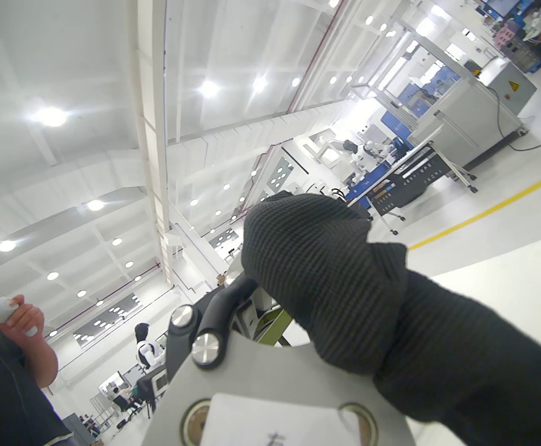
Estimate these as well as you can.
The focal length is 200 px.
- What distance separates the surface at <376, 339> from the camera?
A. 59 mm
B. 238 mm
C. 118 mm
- A. 59 mm
